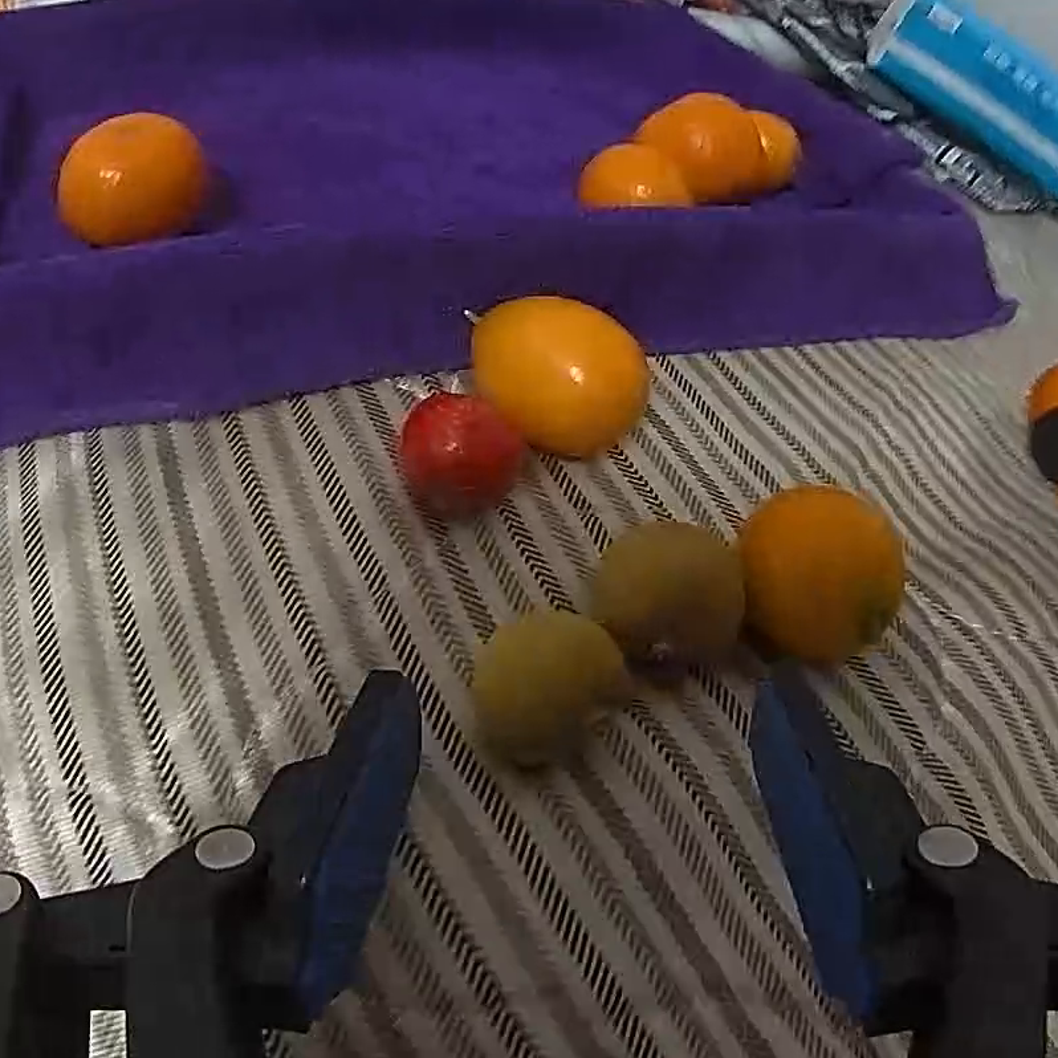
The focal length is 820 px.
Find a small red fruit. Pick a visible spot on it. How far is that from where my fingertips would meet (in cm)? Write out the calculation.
Where the fingertips would meet: pixel (587, 694), depth ≈ 13.1 cm
Small red fruit: pixel (458, 451), depth ≈ 15.1 cm
Forward = object depth − fingertip depth = 15.1 − 13.1 = 2.0 cm
Right of the fingertips ≈ -2.4 cm
Down from the fingertips ≈ -4.1 cm
Straight-line distance = √(forward² + right² + down²) = √(2.0² + (-2.4)² + (-4.1)²) = 5.2 cm
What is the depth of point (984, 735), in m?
0.154
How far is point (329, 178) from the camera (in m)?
0.230
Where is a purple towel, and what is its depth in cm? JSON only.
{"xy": [399, 139], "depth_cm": 25.7}
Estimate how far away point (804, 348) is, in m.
0.238
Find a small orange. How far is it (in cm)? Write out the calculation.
Location: (627, 175)
Opposite edges: (581, 175), (682, 175)
Size in pixels = 682 − 581 = 101 px
Actual size ≈ 2.9 cm
Depth = focal length × actual size ÷ size in pixels = 820 × 2.9 ÷ 101 = 23.5 cm
